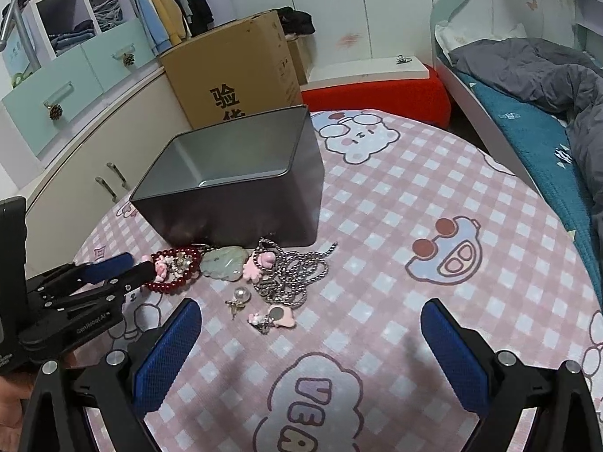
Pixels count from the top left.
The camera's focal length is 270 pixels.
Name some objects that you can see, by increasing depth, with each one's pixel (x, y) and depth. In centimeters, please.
dark metal box: [241, 181], 16.0 cm
pink charm: [281, 315], 16.7 cm
silver chain necklace: [286, 283], 18.2 cm
pink charm: [250, 272], 19.0 cm
pink charm: [266, 260], 19.0 cm
red bead bracelet: [181, 263], 20.7 cm
cardboard box: [243, 67], 86.5 cm
white pillow: [449, 37], 106.9 cm
cardboard box: [301, 58], 119.1 cm

